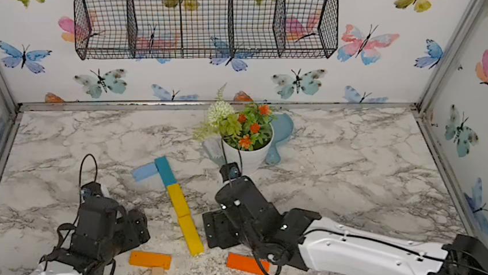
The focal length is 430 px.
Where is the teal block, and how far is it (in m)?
(162, 163), 1.111 m
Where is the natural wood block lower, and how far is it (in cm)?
(156, 272), 91.6 cm
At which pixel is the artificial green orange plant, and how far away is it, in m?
(247, 128), 0.983 m
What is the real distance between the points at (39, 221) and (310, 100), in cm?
81.0
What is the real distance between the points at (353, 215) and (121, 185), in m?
0.557
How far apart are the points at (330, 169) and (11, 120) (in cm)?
90.5
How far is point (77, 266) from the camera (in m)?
0.651
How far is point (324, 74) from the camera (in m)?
1.205
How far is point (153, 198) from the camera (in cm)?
104.3
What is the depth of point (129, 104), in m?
1.284
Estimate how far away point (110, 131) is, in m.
1.183
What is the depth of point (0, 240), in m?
0.981
